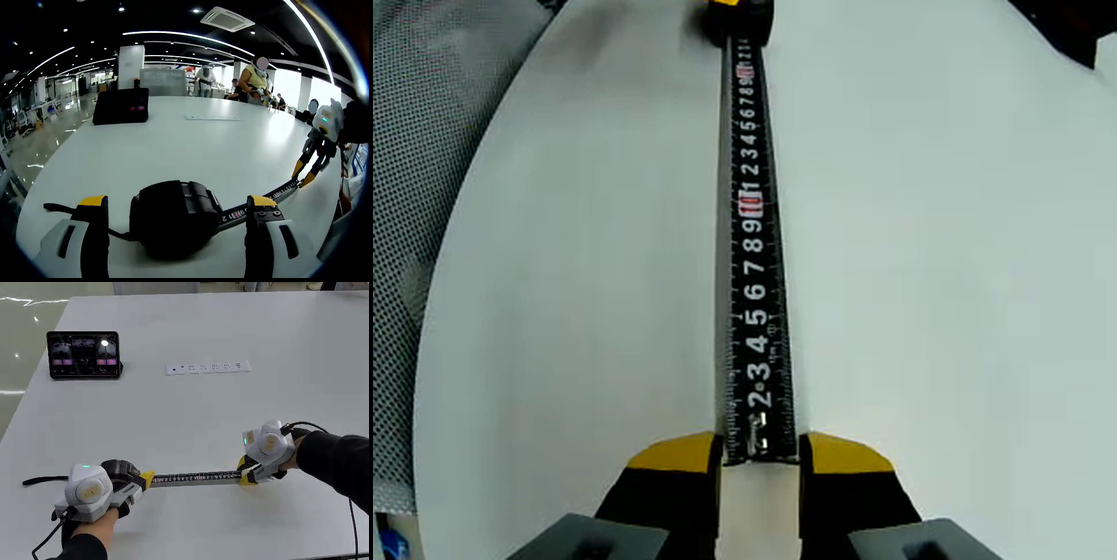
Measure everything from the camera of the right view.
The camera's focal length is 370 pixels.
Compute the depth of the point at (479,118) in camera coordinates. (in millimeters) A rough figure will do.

233 mm, roughly.

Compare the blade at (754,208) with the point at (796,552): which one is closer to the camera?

The nearer one is the point at (796,552).

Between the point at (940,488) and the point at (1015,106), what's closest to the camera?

The point at (940,488) is closer to the camera.

